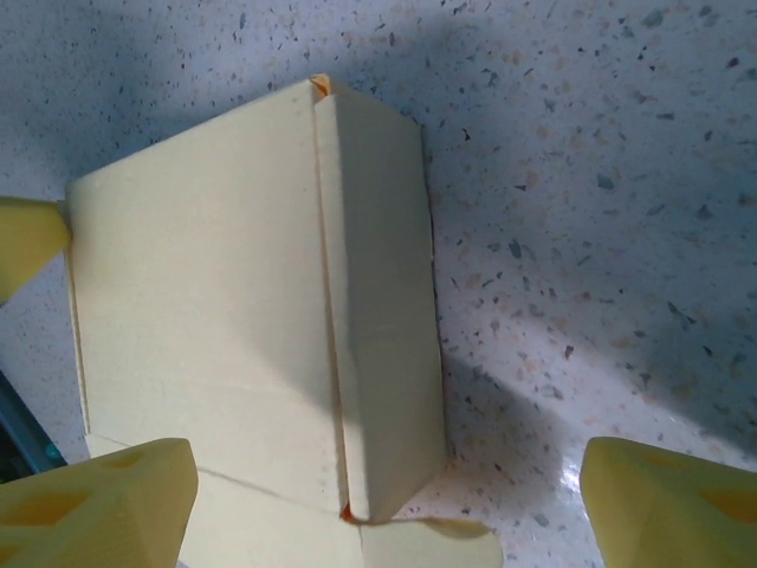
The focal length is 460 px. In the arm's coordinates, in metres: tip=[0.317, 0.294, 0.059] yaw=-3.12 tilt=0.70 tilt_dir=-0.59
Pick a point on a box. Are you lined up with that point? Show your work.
Box: at (248, 259)
Going straight down, the gripper lands at: (482, 397)
Error right in the image ≈ -0.045 m
Error up in the image ≈ 0.040 m
Image right, in the arm's axes = (cos(yaw), sin(yaw)) = (cos(-3.12), sin(-3.12)) = (-1.000, -0.022)
Image up, in the arm's axes = (-sin(yaw), cos(yaw)) = (0.022, -1.000)
Move = error right * image right + error up * image up = -0.045 * (-1.000, -0.022) + 0.040 * (0.022, -1.000) = (0.046, -0.039) m
Target = tip + move = (0.317, 0.294) + (0.046, -0.039) = (0.363, 0.255) m
Length of the move = sqrt(0.046^2 + (-0.039)^2) = 0.060 m
Lined up (within 0.02 m)? 0.060 >= 0.02, so no
